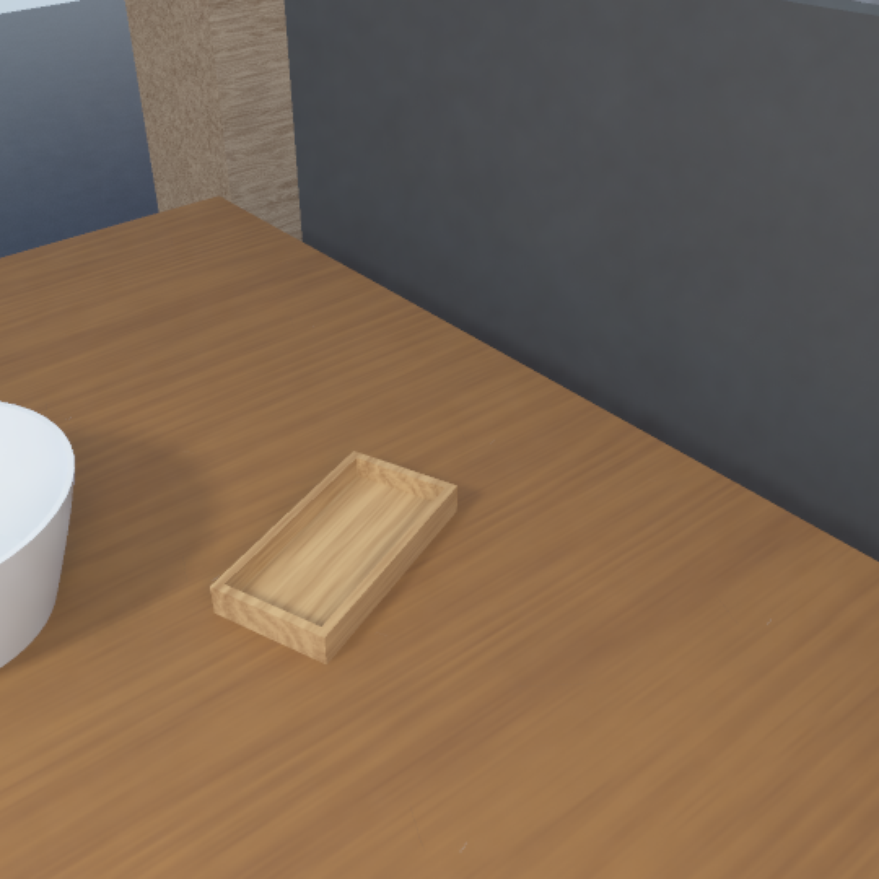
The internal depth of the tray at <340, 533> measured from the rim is 11 mm.
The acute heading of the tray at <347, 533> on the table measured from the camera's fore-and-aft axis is 28°.
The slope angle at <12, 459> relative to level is 73°.
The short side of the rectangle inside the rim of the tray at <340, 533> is 49 mm.
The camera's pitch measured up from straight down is 55°.
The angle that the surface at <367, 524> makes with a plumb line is 90°.
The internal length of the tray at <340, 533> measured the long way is 103 mm.
